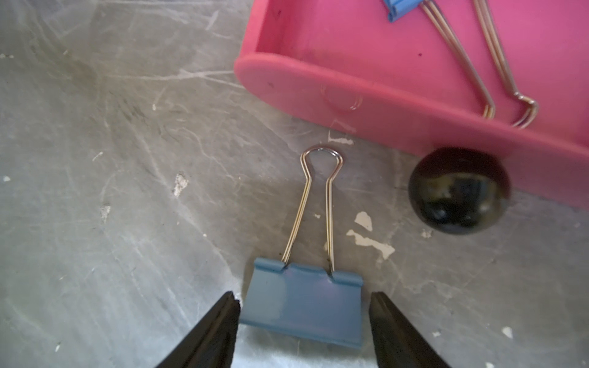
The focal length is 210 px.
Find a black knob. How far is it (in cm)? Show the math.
Position in the image: (459, 182)
Edges: (452, 233), (466, 149)
Size in the image = √((466 − 452)² + (233 − 149)²) = 85 px
True size ≈ 2.8 cm
Depth = focal length × true size ÷ size in the image = 210 × 2.8 ÷ 85 = 6.9 cm
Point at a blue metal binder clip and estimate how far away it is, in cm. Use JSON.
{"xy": [301, 302], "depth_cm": 9.3}
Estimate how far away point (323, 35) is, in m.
0.096
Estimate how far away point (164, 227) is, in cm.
11.0
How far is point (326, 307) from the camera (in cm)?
9.2
